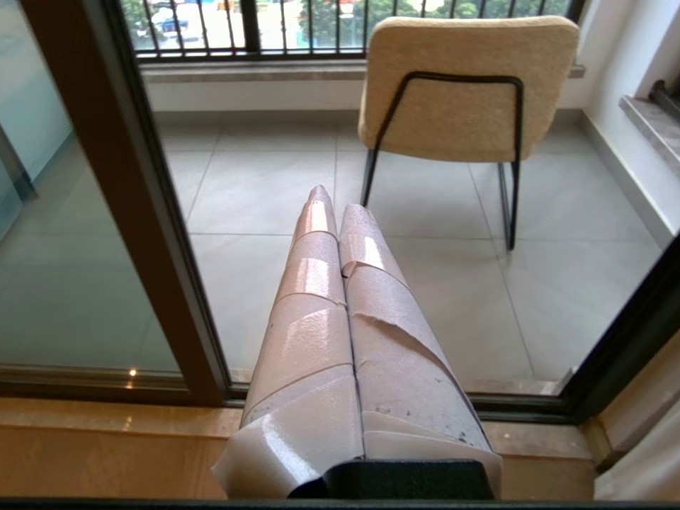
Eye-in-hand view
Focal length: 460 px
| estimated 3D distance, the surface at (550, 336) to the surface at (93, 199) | 138 centimeters |
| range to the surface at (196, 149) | 224 centimeters |
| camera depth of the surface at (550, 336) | 151 centimeters |
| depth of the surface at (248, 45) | 227 centimeters |
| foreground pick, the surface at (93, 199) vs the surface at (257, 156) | the surface at (93, 199) |
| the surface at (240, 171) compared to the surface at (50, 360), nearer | the surface at (50, 360) |
